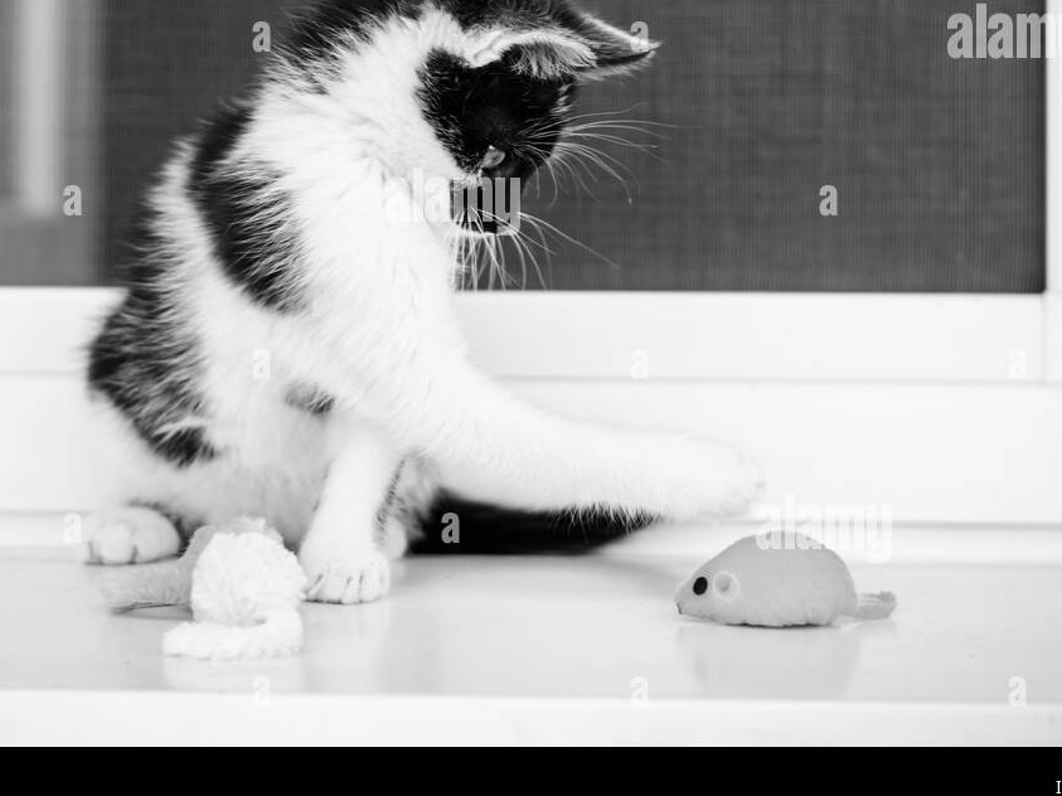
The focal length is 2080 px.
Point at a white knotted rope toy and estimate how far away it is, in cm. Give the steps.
Position in the image: (222, 592)
Endpoints: (98, 586), (304, 597)
Span in pixels = sqrt((304 - 98)^2 + (597 - 586)^2) = 206 px
Physical span: about 5.8 cm
Depth = focal length * physical span / span in pixels = 2080 * 5.8 / 206 = 58.6 cm
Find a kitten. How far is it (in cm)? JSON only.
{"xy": [363, 290], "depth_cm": 63.5}
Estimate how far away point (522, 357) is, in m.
0.744
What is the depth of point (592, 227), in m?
0.759
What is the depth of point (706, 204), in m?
0.758
